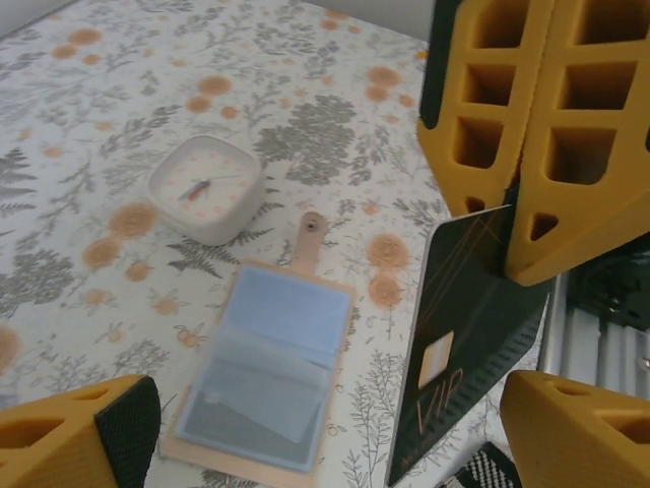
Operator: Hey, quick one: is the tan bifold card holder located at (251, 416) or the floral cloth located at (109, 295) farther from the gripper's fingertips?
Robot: The floral cloth
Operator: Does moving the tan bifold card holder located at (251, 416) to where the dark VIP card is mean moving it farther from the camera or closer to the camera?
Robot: Closer
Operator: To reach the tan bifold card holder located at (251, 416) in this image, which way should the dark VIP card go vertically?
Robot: Down
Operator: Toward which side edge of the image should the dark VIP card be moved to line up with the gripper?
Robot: Left
